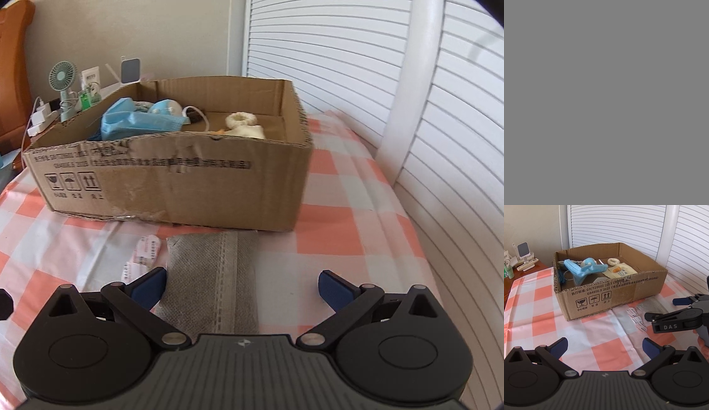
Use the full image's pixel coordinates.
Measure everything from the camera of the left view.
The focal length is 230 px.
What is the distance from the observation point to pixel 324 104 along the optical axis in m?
0.450

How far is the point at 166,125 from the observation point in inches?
8.94

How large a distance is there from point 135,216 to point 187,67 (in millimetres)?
867

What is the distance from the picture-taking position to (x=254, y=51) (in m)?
0.706

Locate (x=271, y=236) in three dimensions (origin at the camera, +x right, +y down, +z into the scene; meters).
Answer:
(0.021, 0.016, 0.183)

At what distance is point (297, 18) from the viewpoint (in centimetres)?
42.8

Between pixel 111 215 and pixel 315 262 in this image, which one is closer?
pixel 315 262

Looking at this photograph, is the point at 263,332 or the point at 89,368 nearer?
the point at 89,368

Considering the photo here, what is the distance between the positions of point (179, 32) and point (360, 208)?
0.915m

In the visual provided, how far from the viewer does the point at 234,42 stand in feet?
2.471

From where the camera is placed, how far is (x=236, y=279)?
5.87 inches

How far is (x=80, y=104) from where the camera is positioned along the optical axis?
606mm

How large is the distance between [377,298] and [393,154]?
27.6 cm

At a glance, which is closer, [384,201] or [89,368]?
[89,368]

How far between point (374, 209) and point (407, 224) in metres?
0.041

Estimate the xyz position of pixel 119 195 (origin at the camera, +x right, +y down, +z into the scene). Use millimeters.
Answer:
(-99, -16, 168)

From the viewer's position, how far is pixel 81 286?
142mm
